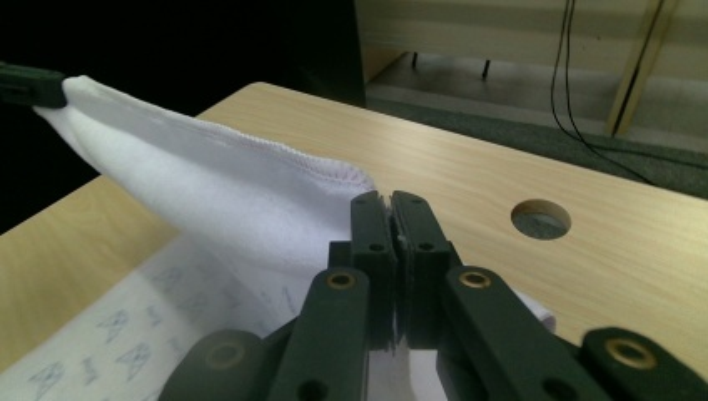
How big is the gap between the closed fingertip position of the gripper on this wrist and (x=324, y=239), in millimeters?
40

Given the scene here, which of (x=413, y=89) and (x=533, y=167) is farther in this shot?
(x=413, y=89)

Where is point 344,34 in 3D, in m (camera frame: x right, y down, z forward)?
(-0.032, -0.625, 1.366)

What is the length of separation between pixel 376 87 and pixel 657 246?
5.687 feet

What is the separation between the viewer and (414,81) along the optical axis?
1868mm

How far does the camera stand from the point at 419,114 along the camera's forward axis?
1652 millimetres

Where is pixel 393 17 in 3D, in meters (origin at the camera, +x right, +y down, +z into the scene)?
(0.167, -0.763, 1.513)

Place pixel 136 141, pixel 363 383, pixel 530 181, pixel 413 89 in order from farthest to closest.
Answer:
pixel 413 89
pixel 530 181
pixel 136 141
pixel 363 383

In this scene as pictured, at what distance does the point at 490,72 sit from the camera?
5.825 ft

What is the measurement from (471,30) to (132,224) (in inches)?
52.63

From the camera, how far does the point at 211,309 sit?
33.1 cm

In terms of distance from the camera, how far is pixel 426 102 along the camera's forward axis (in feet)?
5.598

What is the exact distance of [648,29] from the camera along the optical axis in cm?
104.7

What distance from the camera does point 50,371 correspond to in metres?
0.319

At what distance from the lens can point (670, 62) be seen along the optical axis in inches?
42.35

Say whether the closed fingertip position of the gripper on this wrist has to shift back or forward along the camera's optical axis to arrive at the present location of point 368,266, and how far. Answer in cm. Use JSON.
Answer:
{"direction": "back", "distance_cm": 3.6}

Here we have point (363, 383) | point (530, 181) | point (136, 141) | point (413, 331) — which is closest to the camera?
point (363, 383)

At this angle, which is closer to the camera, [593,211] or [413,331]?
[413,331]

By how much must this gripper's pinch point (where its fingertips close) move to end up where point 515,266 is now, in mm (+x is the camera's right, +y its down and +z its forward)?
(124, 48, 186)

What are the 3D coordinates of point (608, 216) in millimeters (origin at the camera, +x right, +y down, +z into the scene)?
(223, 14, 315)

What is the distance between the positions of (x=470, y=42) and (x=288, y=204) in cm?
145.2

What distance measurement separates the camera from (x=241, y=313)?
0.321m

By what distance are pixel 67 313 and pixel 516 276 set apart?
0.429m

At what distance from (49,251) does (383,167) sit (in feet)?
1.376

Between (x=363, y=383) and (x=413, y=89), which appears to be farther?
(x=413, y=89)

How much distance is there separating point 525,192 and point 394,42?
55.72 inches

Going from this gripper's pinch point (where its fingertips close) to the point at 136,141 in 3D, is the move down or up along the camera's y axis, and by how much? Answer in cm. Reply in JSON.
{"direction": "up", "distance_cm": 4.6}
